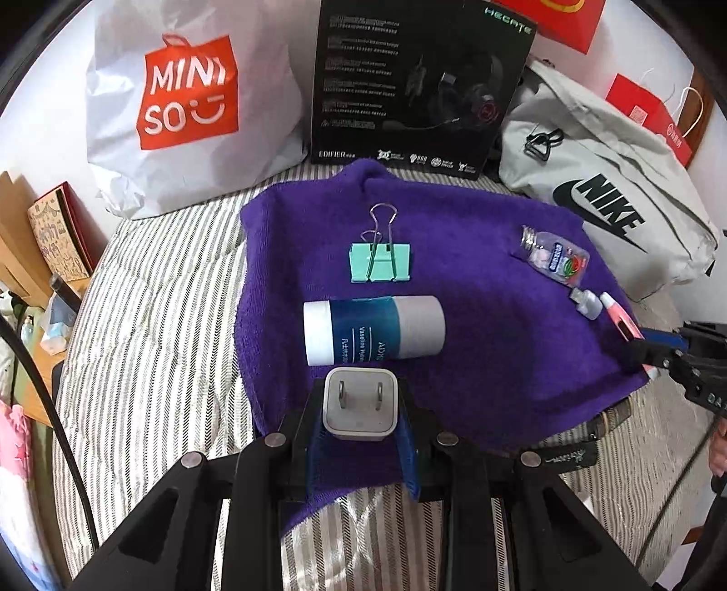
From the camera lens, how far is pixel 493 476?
6.4 cm

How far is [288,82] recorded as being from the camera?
0.571 ft

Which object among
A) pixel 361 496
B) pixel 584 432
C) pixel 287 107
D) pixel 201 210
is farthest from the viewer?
pixel 201 210

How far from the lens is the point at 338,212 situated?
0.679ft

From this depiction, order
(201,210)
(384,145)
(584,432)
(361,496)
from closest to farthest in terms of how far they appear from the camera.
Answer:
(361,496) < (584,432) < (201,210) < (384,145)

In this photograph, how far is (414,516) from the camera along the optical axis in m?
0.125

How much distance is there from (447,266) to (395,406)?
0.482ft

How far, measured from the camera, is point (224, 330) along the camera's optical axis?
0.171 meters

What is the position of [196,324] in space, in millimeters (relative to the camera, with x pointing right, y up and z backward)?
(-113, -7, -171)

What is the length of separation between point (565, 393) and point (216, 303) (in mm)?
269

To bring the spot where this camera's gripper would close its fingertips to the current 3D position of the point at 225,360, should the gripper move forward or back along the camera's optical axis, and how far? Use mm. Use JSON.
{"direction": "forward", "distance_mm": 31}

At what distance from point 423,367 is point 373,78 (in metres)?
0.256

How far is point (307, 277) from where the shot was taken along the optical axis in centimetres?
19.0

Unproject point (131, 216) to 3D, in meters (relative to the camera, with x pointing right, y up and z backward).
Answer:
(-0.242, 0.105, -0.208)

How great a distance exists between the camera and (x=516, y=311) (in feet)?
0.648

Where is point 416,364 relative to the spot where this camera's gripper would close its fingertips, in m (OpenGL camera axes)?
(0.035, 0.004, -0.036)

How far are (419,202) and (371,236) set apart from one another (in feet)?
0.177

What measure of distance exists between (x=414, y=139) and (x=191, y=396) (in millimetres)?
312

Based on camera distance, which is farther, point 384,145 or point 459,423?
point 384,145

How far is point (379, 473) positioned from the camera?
12.9cm

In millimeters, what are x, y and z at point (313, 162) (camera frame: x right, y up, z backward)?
(-52, 169, -275)

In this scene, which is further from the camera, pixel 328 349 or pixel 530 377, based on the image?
pixel 530 377

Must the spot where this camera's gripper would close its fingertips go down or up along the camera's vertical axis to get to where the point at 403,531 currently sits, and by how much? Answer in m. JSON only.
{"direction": "down", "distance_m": 0.085}

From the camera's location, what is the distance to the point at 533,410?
0.515 ft

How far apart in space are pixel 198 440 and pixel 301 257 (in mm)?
141

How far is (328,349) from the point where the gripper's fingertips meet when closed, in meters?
0.024

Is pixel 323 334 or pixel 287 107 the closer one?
pixel 323 334
